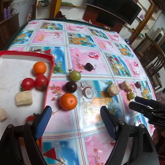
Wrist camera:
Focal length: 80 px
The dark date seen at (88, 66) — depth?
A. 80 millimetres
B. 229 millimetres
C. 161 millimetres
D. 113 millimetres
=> B.
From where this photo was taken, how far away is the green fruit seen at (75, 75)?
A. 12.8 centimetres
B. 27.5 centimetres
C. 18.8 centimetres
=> C.
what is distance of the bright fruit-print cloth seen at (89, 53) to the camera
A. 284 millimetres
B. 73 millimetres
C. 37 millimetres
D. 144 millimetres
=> A.
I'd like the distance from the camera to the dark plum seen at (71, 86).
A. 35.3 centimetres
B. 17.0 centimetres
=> B.
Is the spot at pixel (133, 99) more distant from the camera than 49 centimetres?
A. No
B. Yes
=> A.
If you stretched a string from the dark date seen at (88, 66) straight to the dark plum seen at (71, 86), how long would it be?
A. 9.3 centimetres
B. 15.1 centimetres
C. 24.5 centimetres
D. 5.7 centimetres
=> A.
